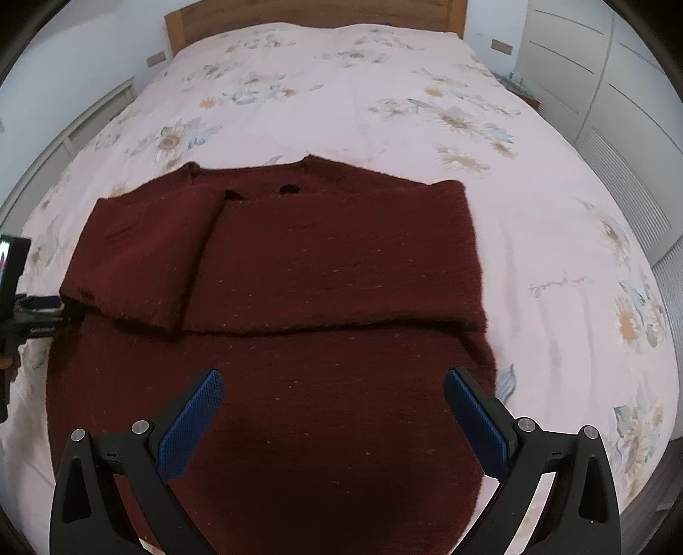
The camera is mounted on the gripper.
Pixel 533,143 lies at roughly 41.6cm from the camera.
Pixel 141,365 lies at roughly 18.0cm from the camera.
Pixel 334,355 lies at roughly 19.3cm from the camera.
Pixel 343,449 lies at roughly 15.5cm from the camera.
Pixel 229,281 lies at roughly 22.4cm from the camera.
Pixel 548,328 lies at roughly 20.7cm from the camera.
